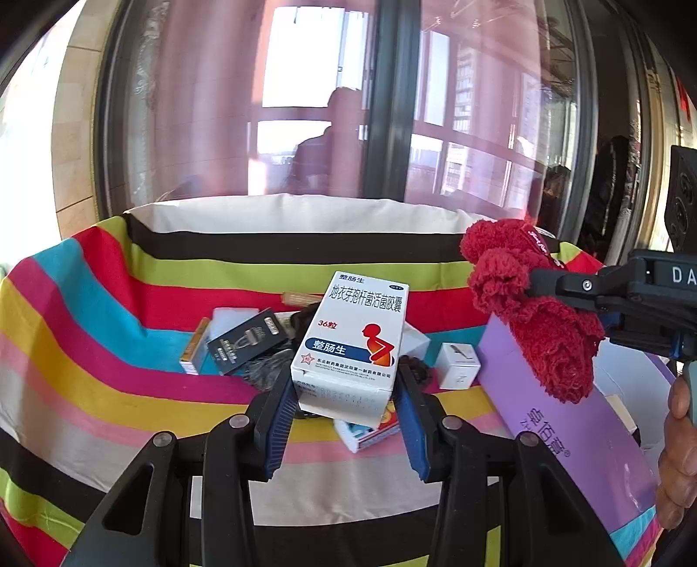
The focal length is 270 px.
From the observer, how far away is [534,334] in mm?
106

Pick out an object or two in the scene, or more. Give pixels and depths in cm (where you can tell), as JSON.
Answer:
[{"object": "orange-edged box", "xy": [194, 353], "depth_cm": 26.3}, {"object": "purple box", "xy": [566, 419]}, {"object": "striped tablecloth", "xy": [109, 349]}, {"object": "small white cube box", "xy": [458, 364], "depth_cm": 27.3}, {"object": "black box", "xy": [248, 345], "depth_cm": 26.1}, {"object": "white medicine box", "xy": [353, 345], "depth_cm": 10.9}]

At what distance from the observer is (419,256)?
0.38 m

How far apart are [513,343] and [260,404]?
263 millimetres

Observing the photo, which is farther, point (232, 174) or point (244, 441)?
point (232, 174)

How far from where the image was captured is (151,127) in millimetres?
363

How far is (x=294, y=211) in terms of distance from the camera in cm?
35.5

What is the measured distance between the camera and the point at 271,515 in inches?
6.16

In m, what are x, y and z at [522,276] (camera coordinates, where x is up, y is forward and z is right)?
(0.011, 0.101, 0.080)

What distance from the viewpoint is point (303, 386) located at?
0.341 feet

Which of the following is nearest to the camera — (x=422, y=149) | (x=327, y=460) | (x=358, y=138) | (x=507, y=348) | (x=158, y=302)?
(x=327, y=460)

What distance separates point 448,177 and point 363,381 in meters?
0.53

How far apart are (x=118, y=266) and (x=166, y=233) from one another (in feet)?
0.35

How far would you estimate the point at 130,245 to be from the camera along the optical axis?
28.4 centimetres

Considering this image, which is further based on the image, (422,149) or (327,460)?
(422,149)

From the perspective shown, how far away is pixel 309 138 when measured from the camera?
0.43m

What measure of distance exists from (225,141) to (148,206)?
214 millimetres

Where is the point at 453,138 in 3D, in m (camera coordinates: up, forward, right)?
(0.330, 0.438, 0.220)
